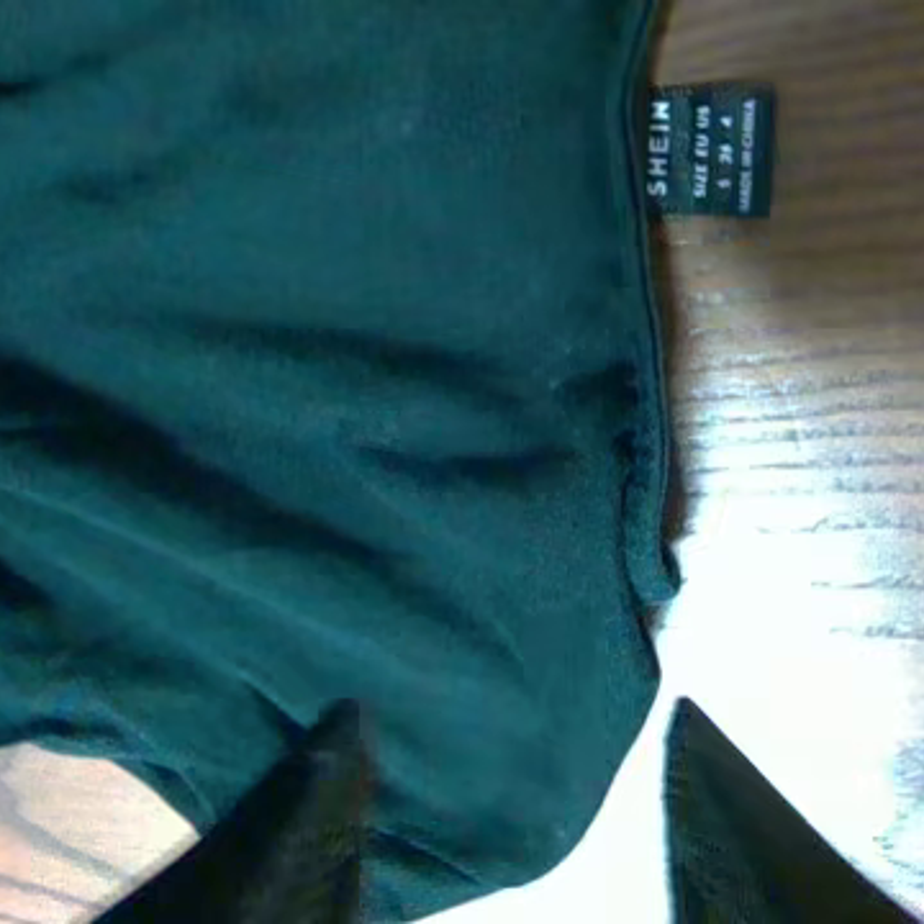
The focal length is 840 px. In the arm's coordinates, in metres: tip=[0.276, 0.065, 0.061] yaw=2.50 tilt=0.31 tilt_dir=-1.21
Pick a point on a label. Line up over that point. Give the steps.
Label: at (709, 119)
Spot straight below the gripper: (614, 547)
Gap right in the picture ≈ 0.013 m
Gap up in the picture ≈ 0.077 m
Picture right, in the arm's axes = (cos(yaw), sin(yaw)) = (cos(2.50), sin(2.50)) = (-0.801, 0.598)
Picture up, in the arm's axes = (-sin(yaw), cos(yaw)) = (-0.598, -0.801)
Move = gap right · picture right + gap up · picture up = 0.013 · (-0.801, 0.598) + 0.077 · (-0.598, -0.801) = (-0.056, -0.054) m
New position = tip + move = (0.276, 0.065) + (-0.056, -0.054) = (0.220, 0.011) m
Distance to move = √((-0.056)² + (-0.054)²) = 0.078 m
Lined up before moving (within 0.02 m)? 0.078 ≥ 0.02, so no
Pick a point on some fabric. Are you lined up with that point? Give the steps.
Fabric: at (183, 414)
Spot straight below the gripper: (614, 547)
Gap right in the picture ≈ -0.096 m
Gap up in the picture ≈ 0.020 m
Picture right, in the arm's axes = (cos(yaw), sin(yaw)) = (cos(2.50), sin(2.50)) = (-0.801, 0.598)
Picture up, in the arm's axes = (-sin(yaw), cos(yaw)) = (-0.598, -0.801)
Move = gap right · picture right + gap up · picture up = -0.096 · (-0.801, 0.598) + 0.020 · (-0.598, -0.801) = (0.065, -0.073) m
New position = tip + move = (0.276, 0.065) + (0.065, -0.073) = (0.341, -0.008) m
Distance to move = √(0.065² + (-0.073)²) = 0.098 m
Lined up (within 0.02 m)? 0.098 ≥ 0.02, so no
